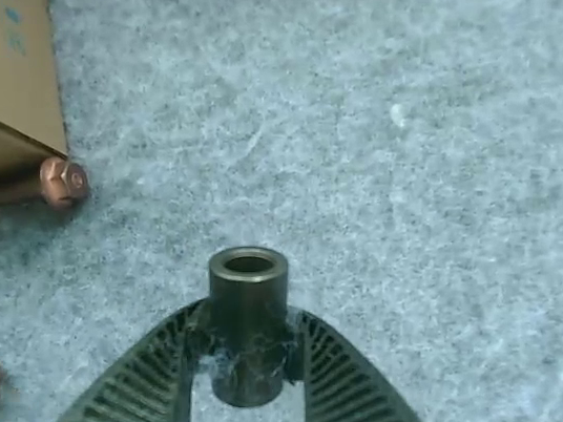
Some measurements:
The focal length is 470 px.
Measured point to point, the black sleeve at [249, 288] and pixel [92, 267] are 10.1 centimetres apart.
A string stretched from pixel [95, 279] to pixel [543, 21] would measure 19.1 centimetres.
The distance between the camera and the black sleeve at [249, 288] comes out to 10.3 centimetres.
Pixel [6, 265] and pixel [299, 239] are 11.5 centimetres apart.
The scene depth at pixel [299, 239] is 17.2 centimetres.
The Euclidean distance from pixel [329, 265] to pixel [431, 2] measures 10.5 centimetres.
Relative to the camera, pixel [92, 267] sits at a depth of 18.0 centimetres.
